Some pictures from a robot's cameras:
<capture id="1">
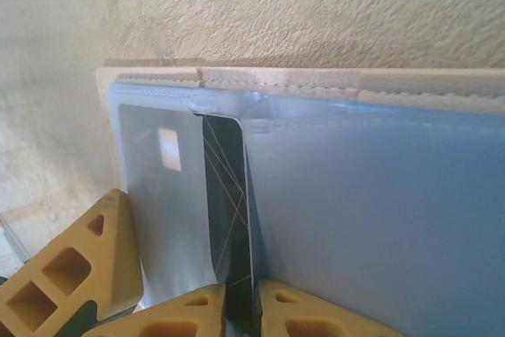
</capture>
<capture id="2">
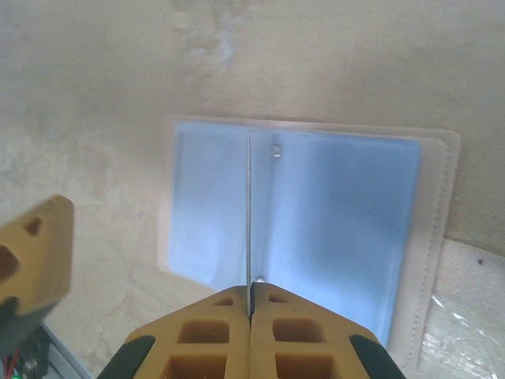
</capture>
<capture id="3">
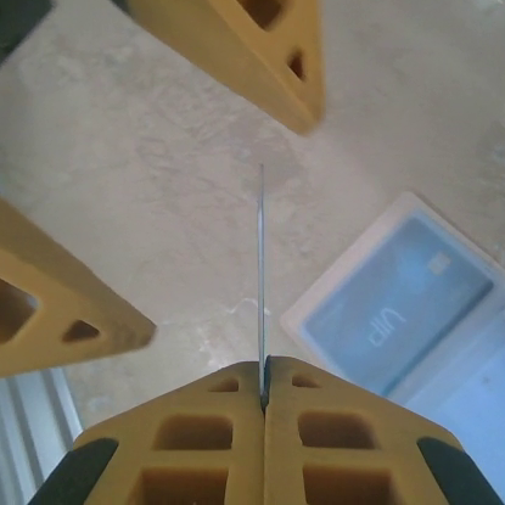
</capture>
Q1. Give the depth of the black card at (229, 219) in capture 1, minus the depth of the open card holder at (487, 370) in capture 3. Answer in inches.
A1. -5.4 inches.

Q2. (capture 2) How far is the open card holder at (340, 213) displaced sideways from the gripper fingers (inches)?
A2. 1.6 inches right.

